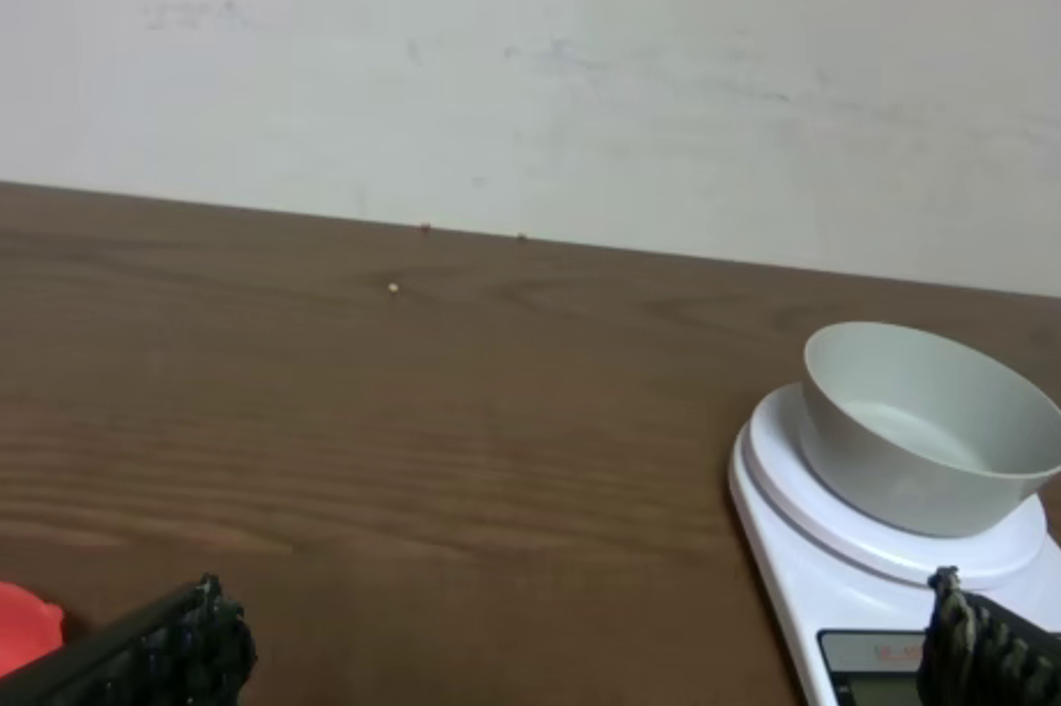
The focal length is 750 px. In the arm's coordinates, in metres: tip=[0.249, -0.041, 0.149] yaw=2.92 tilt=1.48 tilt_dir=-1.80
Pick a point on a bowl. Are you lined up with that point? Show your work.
Bowl: pixel (937, 438)
Spot straight below the gripper: below the picture
Error right in the picture ≈ 0.195 m
Error up in the picture ≈ 0.241 m
Picture right, in the arm's axes = (cos(yaw), sin(yaw)) = (cos(2.92), sin(2.92)) = (-0.976, 0.220)
Picture up, in the arm's axes = (-sin(yaw), cos(yaw)) = (-0.220, -0.976)
Move = error right * picture right + error up * picture up = 0.195 * (-0.976, 0.220) + 0.241 * (-0.220, -0.976) = (-0.243, -0.192) m
New position = tip + move = (0.249, -0.041) + (-0.243, -0.192) = (0.006, -0.233) m
Distance to move = sqrt((-0.243)^2 + (-0.192)^2) = 0.310 m
Lined up (within 0.02 m)? 0.310 >= 0.02, so no
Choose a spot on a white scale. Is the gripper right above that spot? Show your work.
White scale: pixel (850, 566)
Spot straight below the gripper: below the picture
Error right in the picture ≈ 0.132 m
Error up in the picture ≈ 0.162 m
Picture right, in the arm's axes = (cos(yaw), sin(yaw)) = (cos(2.92), sin(2.92)) = (-0.976, 0.220)
Picture up, in the arm's axes = (-sin(yaw), cos(yaw)) = (-0.220, -0.976)
Move = error right * picture right + error up * picture up = 0.132 * (-0.976, 0.220) + 0.162 * (-0.220, -0.976) = (-0.164, -0.129) m
New position = tip + move = (0.249, -0.041) + (-0.164, -0.129) = (0.085, -0.170) m
Distance to move = sqrt((-0.164)^2 + (-0.129)^2) = 0.209 m
Lined up (within 0.02 m)? 0.209 >= 0.02, so no
